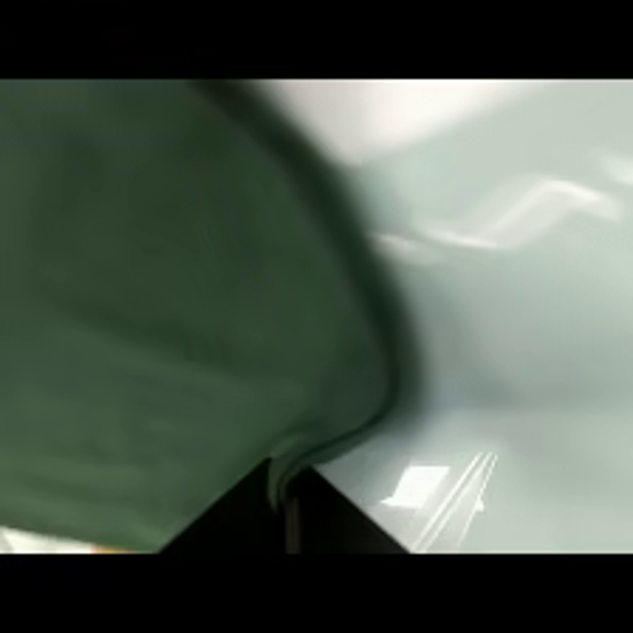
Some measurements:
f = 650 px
### How far away does the spot at pixel (399, 117) sit from the point where this was shot?
A: 0.132 metres
B: 0.240 metres
A

### Find the distance between the spot at pixel (580, 267) and the camera.
A: 0.073 metres
B: 0.126 metres
B

### Find the distance between the spot at pixel (459, 535) and the camera.
A: 0.275 metres
B: 0.180 metres
B

### The spot at pixel (608, 247): less than 0.2 metres from camera?
A: No
B: Yes
B

